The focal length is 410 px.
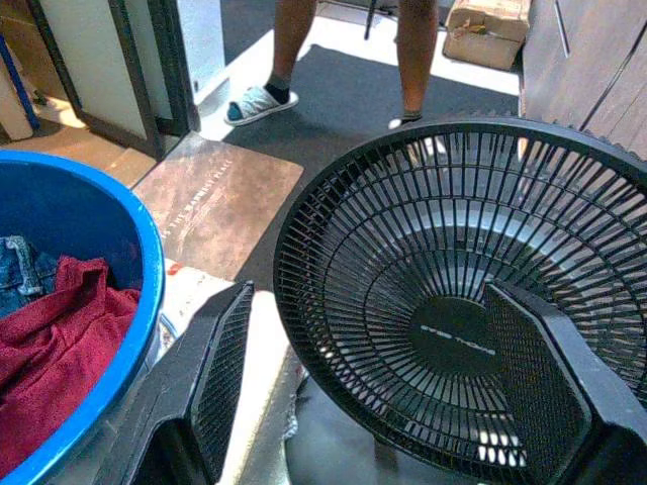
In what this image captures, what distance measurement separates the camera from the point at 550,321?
0.279 ft

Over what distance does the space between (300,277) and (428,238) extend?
0.429ft

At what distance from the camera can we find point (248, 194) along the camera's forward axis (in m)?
1.090

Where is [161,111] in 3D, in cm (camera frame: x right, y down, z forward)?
(-45.4, -36.1, 115.6)

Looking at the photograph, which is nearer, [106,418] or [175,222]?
[106,418]

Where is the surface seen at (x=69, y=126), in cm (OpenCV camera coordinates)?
(-75.8, -34.0, 123.2)

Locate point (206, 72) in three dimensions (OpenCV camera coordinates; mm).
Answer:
(-339, -489, 1199)

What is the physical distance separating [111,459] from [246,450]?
1.629 ft

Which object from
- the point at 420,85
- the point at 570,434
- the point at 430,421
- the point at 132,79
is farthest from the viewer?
the point at 420,85

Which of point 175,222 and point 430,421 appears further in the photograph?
point 175,222

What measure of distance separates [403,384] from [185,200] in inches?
32.39

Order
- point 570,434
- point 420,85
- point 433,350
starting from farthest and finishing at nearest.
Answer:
point 420,85 → point 433,350 → point 570,434

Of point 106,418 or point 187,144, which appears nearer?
point 106,418

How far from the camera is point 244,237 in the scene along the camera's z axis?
1000mm

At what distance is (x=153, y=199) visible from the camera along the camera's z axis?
3.413ft

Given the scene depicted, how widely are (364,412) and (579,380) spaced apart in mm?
409

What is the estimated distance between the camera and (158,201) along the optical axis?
1040 millimetres

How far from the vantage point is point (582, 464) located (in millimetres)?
73

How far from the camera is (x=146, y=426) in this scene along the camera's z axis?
6.6cm

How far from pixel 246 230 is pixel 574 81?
2.865 ft

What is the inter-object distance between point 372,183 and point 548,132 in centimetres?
11.2

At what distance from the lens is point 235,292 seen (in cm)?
10.3

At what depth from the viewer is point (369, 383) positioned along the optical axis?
416mm
